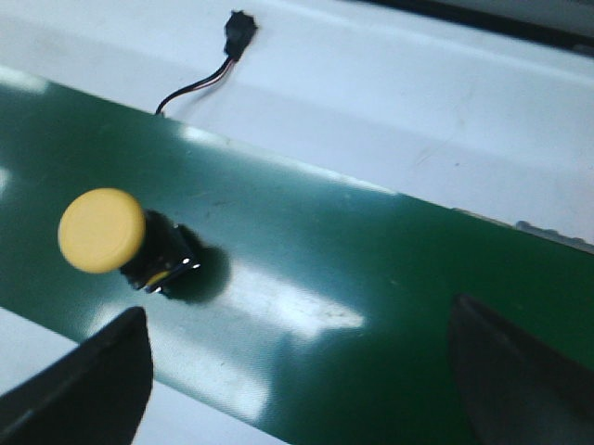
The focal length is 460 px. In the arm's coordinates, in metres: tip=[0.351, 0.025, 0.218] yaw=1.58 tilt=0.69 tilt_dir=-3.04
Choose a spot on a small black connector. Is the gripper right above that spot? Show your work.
Small black connector: at (239, 28)
Going straight down, the gripper lands at: (325, 351)
Gap right in the picture ≈ -0.061 m
Gap up in the picture ≈ 0.254 m
Picture right, in the arm's axes = (cos(yaw), sin(yaw)) = (cos(1.58), sin(1.58)) = (-0.009, 1.000)
Picture up, in the arm's axes = (-sin(yaw), cos(yaw)) = (-1.000, -0.009)
Move = gap right × picture right + gap up × picture up = -0.061 × (-0.009, 1.000) + 0.254 × (-1.000, -0.009) = (-0.253, -0.063) m
Goal = tip + move = (0.351, 0.025) + (-0.253, -0.063) = (0.098, -0.038) m
Length of the move = √((-0.253)² + (-0.063)²) = 0.261 m
Lined up (within 0.02 m)? 0.261 ≥ 0.02, so no
